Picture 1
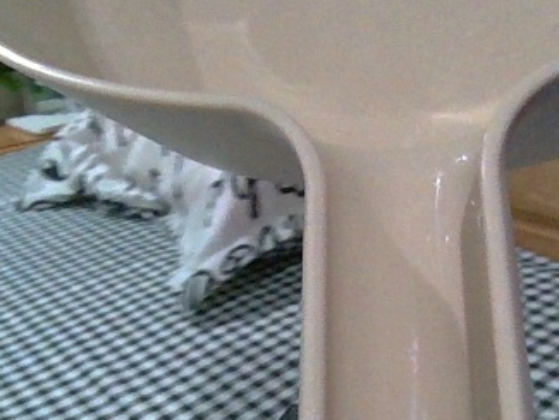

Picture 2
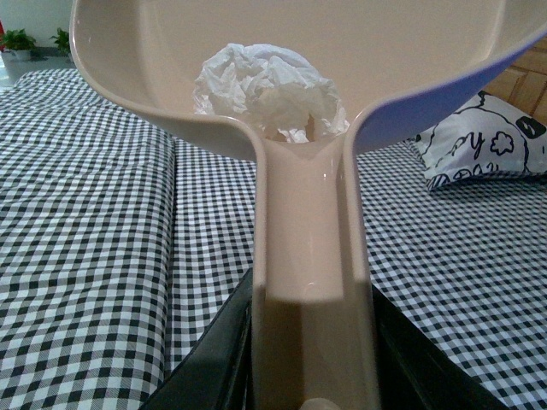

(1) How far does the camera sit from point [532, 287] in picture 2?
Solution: Somewhere near 23.5 inches.
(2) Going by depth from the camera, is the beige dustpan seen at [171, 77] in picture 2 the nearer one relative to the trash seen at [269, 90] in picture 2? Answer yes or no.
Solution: No.
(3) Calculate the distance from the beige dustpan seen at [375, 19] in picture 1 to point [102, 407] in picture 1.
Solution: ~20.6 inches
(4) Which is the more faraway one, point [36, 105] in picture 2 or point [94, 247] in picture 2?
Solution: It would be point [36, 105] in picture 2.
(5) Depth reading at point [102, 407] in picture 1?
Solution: Somewhere near 24.4 inches.
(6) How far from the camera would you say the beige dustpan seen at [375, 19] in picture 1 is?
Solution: Depth: 7.3 inches.
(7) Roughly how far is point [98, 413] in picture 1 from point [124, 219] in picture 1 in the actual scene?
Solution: I'd say 19.6 inches.
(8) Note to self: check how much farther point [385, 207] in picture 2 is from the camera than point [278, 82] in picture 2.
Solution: by 25.8 inches
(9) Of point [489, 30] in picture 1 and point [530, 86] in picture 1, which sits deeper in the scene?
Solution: Point [489, 30] in picture 1 is the farther one.
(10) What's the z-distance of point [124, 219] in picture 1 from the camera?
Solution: Maybe 42.3 inches.
